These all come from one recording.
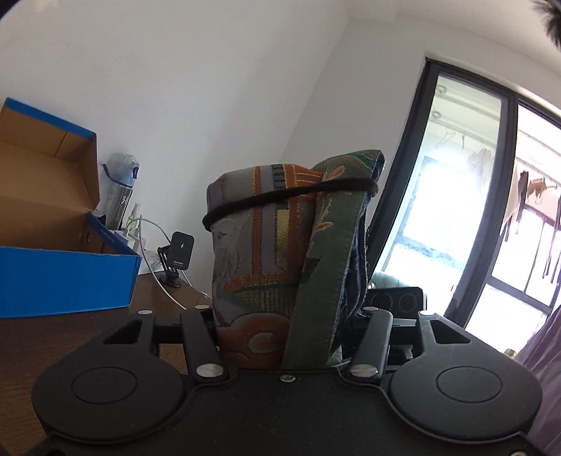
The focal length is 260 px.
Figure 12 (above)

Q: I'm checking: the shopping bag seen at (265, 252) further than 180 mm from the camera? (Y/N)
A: N.
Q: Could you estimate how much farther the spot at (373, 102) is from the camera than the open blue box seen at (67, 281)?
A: 1127 mm.
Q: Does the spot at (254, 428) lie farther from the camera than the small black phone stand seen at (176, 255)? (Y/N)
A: N.
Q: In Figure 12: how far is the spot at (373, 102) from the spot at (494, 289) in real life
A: 1659 mm.
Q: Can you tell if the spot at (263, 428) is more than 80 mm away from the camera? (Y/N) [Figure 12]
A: N.
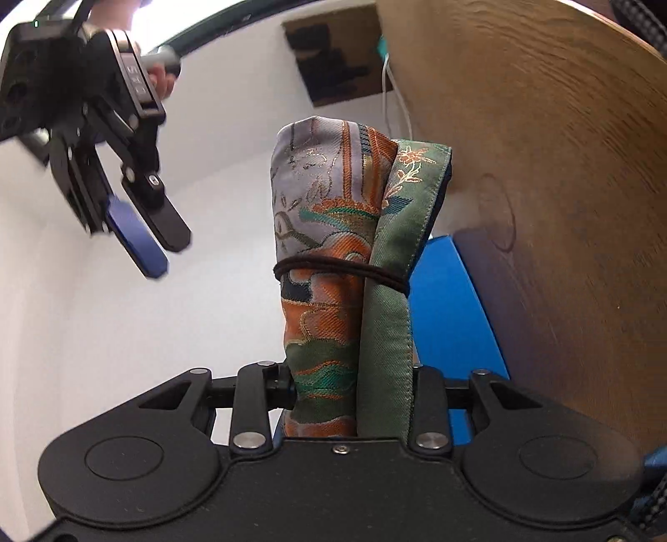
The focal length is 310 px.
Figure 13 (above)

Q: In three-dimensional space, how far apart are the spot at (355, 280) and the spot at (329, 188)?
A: 32 mm.
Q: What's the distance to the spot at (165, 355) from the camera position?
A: 987 mm.
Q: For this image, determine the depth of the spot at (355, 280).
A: 96 mm.
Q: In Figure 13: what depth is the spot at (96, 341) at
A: 1159 mm.
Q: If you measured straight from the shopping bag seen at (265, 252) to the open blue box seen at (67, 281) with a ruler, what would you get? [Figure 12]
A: 297 mm.
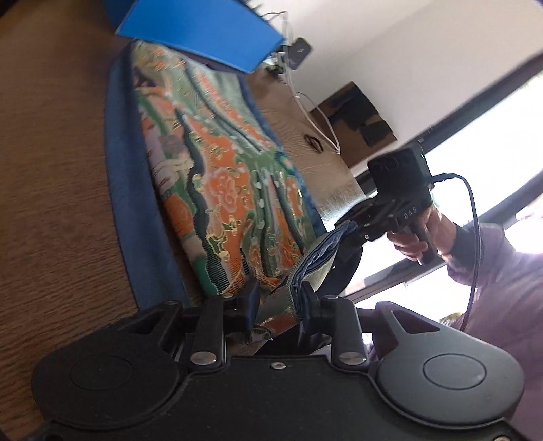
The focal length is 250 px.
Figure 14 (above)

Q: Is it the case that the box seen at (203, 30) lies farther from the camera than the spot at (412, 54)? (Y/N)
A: N.
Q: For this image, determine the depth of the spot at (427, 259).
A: 288 mm.
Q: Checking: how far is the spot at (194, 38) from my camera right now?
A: 268 mm.
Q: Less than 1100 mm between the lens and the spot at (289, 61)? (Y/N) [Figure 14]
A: Y.
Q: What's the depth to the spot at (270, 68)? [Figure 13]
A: 1057 mm.
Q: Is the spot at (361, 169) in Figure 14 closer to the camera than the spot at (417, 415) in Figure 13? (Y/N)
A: N.
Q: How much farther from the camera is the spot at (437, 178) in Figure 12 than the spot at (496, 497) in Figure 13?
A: 1420 mm.
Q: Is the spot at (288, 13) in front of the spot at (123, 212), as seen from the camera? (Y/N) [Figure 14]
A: N.
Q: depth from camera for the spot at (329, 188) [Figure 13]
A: 102 mm.
